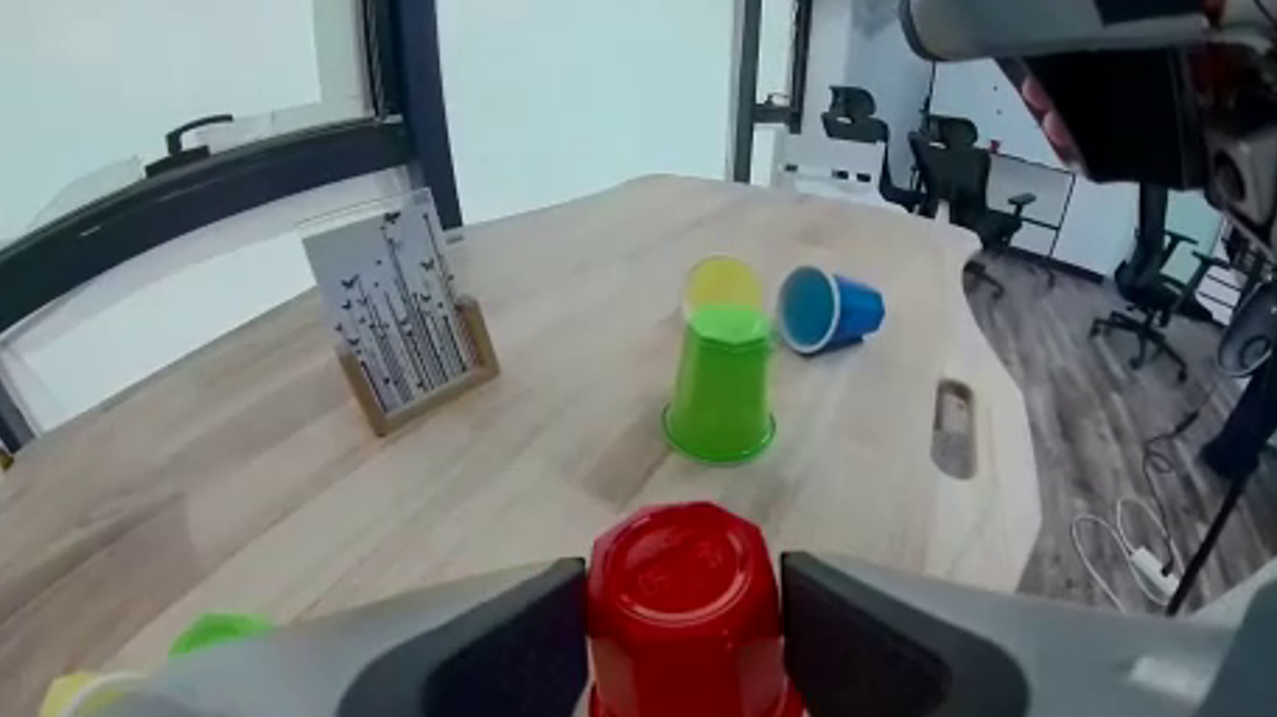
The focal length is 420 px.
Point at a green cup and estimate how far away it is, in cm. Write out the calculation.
Position in the image: (721, 421)
Edge pixels: (676, 385), (765, 385)
Size in the image = 765 - 676 = 89 px
Physical size: about 5.0 cm
Distance from the camera = focal length * physical size / size in the image = 420 * 5.0 / 89 = 23.6 cm
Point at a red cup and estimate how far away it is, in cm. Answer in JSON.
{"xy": [695, 715], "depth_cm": 9.2}
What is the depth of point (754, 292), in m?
0.34
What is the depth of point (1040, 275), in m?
2.69
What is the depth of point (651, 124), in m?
1.45
